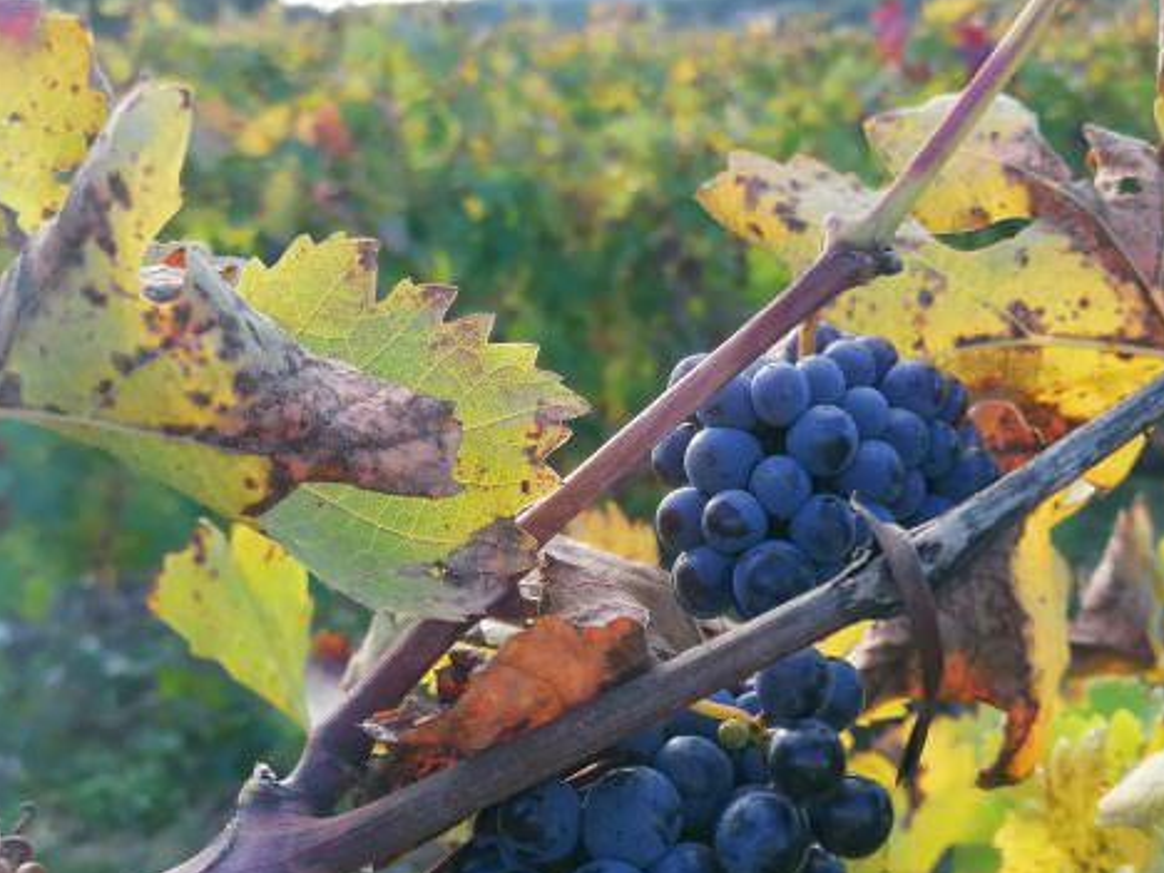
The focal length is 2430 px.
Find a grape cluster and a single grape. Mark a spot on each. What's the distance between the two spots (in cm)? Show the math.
Grape cluster: pixel (807, 468), depth ≈ 41.7 cm
Single grape: pixel (697, 779), depth ≈ 38.6 cm
Difference across the image ≈ 5.1 cm
Depth difference = 41.7 − 38.6 = 3.1 cm
Distance = √(difference across the image² + depth difference²) = √(5.1² + 3.1²) = 6.0 cm
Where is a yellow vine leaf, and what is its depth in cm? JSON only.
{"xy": [185, 349], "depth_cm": 36.0}
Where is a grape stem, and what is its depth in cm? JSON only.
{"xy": [695, 386], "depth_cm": 40.1}
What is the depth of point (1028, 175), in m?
0.492
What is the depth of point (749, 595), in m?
0.405
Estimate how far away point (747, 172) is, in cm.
47.8
